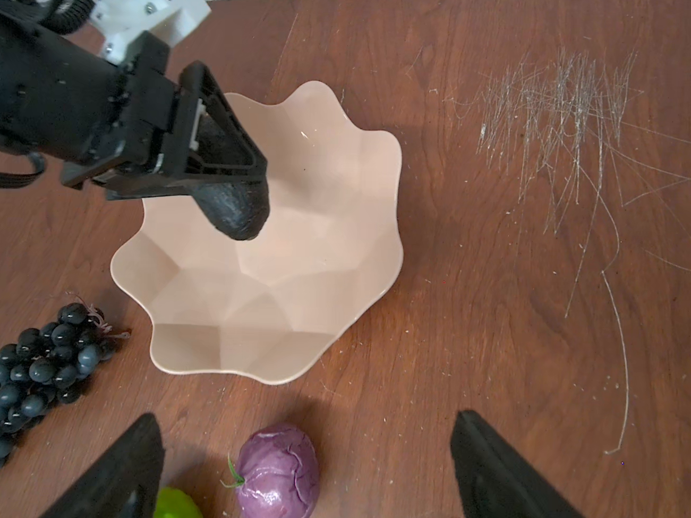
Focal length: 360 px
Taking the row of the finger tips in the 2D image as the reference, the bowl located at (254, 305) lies above it.
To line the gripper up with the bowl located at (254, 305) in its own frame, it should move 4 cm to the left and 11 cm down.
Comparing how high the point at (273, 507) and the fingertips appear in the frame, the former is lower.
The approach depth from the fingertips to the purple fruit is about 7 cm.
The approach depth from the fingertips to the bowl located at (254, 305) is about 19 cm.
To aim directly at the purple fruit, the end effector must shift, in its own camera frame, down.
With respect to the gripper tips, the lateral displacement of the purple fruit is 2 cm to the left.
